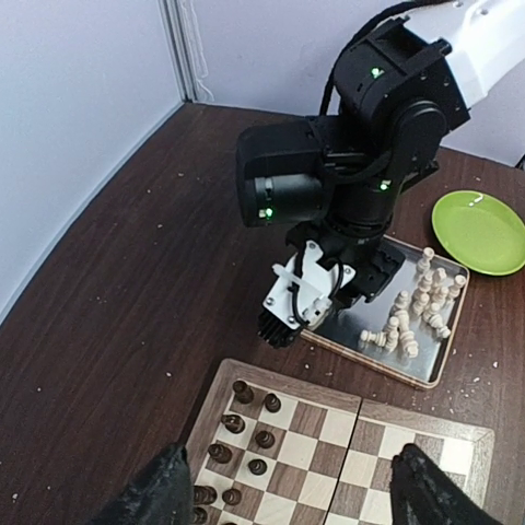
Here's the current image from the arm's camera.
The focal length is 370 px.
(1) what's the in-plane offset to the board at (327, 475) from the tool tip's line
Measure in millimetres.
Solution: Shift it 33 mm to the right and 197 mm down.
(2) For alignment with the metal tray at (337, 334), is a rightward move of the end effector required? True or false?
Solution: True
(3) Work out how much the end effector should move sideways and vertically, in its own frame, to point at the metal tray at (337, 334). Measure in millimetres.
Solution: The alignment correction needed for the metal tray at (337, 334) in the gripper's frame is 51 mm to the right and 138 mm down.
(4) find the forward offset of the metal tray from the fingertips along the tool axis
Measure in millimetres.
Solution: 274 mm more.
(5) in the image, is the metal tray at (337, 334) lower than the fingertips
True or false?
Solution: False.
